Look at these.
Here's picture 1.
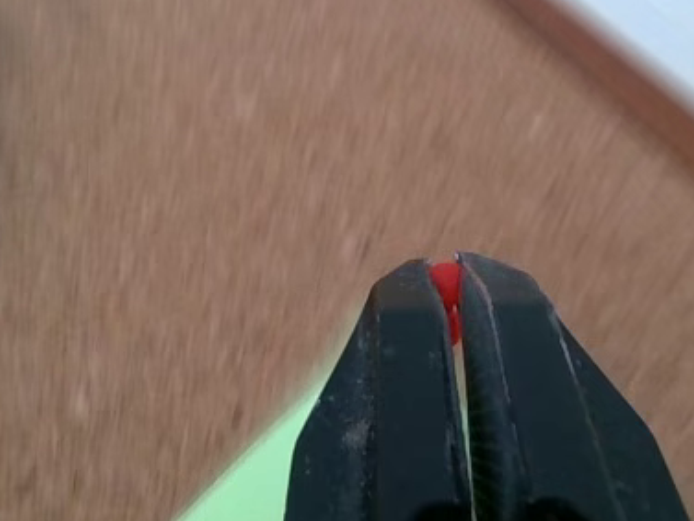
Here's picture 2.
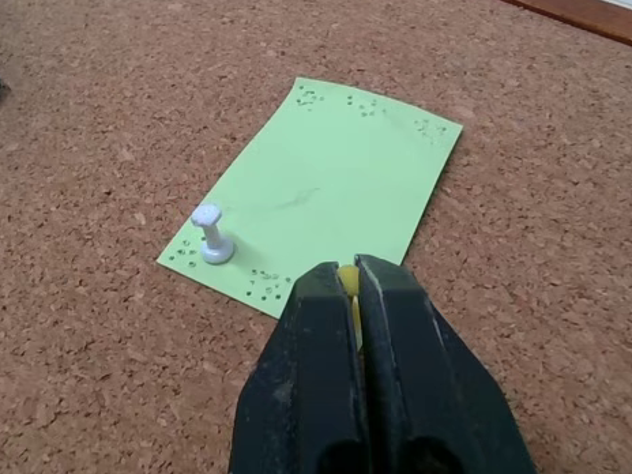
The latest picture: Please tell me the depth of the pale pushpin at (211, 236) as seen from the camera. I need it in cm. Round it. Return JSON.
{"result_cm": 12}
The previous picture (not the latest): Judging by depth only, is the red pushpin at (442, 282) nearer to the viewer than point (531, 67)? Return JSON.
{"result": true}
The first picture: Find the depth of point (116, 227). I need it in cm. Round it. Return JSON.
{"result_cm": 17}
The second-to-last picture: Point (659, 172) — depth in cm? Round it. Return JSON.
{"result_cm": 17}
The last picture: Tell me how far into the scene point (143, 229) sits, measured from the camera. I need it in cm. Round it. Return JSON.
{"result_cm": 13}
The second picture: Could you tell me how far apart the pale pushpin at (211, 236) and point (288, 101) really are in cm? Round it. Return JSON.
{"result_cm": 6}
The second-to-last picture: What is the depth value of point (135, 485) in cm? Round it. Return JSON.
{"result_cm": 13}
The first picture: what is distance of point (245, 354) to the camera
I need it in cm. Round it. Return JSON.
{"result_cm": 14}
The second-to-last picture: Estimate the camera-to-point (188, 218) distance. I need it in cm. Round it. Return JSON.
{"result_cm": 17}
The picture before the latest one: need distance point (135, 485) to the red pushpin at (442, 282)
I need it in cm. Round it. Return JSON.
{"result_cm": 7}
